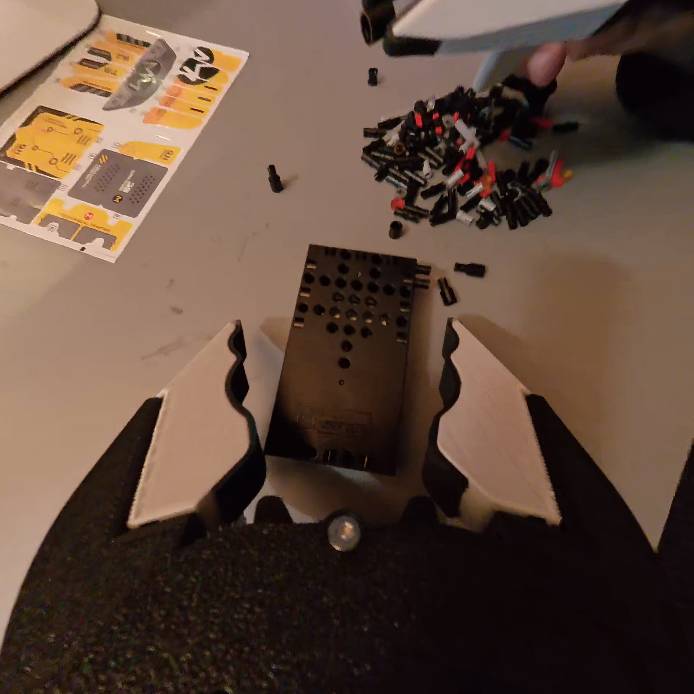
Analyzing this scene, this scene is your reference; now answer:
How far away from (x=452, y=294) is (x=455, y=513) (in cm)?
12.1

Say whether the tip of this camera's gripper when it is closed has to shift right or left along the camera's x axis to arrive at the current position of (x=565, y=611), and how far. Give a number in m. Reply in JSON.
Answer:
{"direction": "right", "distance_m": 0.032}

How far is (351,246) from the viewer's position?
17.9 centimetres

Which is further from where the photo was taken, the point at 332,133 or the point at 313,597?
the point at 332,133

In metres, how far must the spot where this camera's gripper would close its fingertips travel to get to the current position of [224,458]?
0.098

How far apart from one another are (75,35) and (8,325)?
23.5 centimetres

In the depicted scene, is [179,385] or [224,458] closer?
[224,458]

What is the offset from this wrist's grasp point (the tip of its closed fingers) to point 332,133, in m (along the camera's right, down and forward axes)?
(-0.010, -0.134, 0.050)

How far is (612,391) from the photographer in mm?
155

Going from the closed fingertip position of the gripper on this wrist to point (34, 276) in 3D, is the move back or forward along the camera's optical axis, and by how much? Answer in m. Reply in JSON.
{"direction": "forward", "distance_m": 0.018}

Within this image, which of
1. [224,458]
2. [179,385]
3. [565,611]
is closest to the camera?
[565,611]

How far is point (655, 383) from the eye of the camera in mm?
156

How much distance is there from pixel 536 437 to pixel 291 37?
0.322 m

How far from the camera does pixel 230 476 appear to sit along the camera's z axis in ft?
0.213

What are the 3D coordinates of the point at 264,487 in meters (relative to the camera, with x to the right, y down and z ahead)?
(-0.040, 0.068, 0.141)

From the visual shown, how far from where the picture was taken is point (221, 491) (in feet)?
0.206

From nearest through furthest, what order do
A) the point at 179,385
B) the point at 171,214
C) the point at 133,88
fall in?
the point at 179,385 → the point at 171,214 → the point at 133,88

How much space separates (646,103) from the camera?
187mm

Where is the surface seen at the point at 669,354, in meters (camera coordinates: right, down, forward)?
(0.178, 0.004, 0.161)

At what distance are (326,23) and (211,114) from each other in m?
0.127

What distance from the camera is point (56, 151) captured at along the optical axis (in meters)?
0.197

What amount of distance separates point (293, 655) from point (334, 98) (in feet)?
0.924

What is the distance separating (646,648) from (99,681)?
7.6 cm

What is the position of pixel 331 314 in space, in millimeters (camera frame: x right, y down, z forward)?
(-7, -16, 144)

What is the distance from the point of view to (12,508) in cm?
13.8

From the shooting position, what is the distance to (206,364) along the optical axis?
0.325 ft

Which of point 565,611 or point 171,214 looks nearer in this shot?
point 565,611
